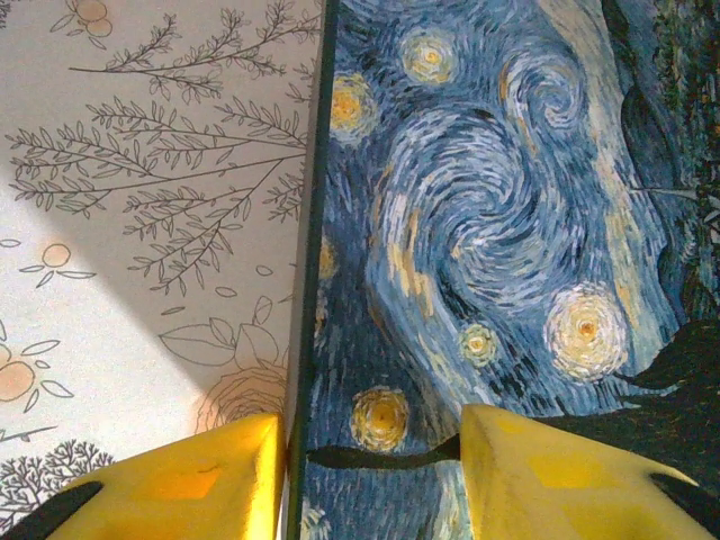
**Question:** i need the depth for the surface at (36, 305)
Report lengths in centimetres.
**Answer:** 14.5 cm

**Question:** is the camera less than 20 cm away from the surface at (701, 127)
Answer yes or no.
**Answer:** Yes

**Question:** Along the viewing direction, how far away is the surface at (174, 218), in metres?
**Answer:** 0.159 m

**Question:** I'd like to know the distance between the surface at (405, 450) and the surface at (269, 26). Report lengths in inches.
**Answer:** 6.7 in

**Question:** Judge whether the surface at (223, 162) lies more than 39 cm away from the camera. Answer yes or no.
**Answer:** No

